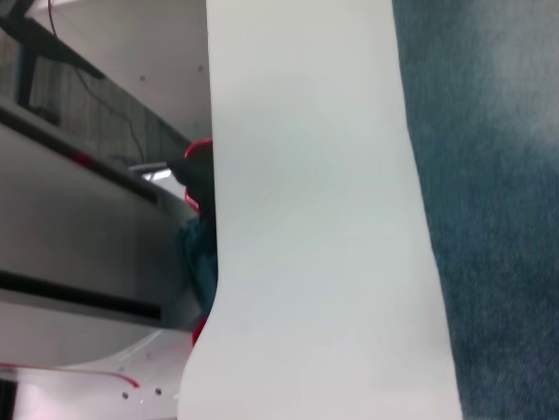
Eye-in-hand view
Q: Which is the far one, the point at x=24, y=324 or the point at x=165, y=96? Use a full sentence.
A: Comparing how far the point at x=24, y=324 and the point at x=165, y=96 are from the camera, the farther is the point at x=165, y=96.
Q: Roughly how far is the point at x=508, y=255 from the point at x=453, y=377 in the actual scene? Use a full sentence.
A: The distance separating the point at x=508, y=255 and the point at x=453, y=377 is roughly 5.4 cm.
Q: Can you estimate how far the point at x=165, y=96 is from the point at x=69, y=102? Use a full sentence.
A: The estimated distance from the point at x=165, y=96 to the point at x=69, y=102 is 69.2 cm.
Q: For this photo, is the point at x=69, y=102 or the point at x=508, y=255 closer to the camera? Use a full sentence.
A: Between the point at x=69, y=102 and the point at x=508, y=255, the one more in the foreground is the point at x=508, y=255.
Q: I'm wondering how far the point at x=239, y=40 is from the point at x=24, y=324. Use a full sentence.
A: The 3D distance between the point at x=24, y=324 and the point at x=239, y=40 comes to 37.0 cm.
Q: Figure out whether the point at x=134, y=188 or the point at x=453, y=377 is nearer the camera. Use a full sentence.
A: Of the point at x=134, y=188 and the point at x=453, y=377, the one nearer the lens is the point at x=453, y=377.
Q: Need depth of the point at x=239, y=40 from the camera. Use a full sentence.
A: The estimated depth of the point at x=239, y=40 from the camera is 32.5 cm.
